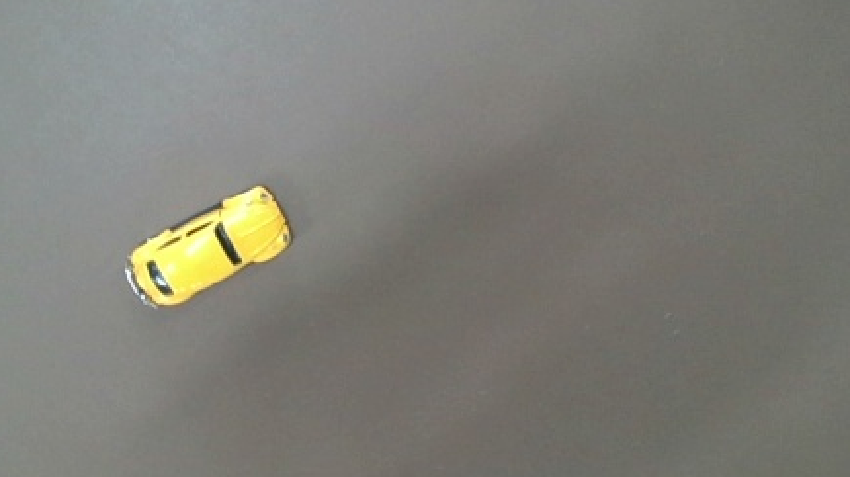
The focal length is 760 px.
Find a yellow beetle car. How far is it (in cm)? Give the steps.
Pixel: (184, 260)
Endpoints: (134, 286), (282, 212)
Size in pixels = sqrt((282 - 134)^2 + (286 - 212)^2) = 165 px
Physical size: about 11.0 cm
Depth = focal length * physical size / size in pixels = 760 * 11.0 / 165 = 50.7 cm
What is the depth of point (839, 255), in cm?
56.4
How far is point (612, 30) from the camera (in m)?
0.51
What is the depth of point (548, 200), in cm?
53.4
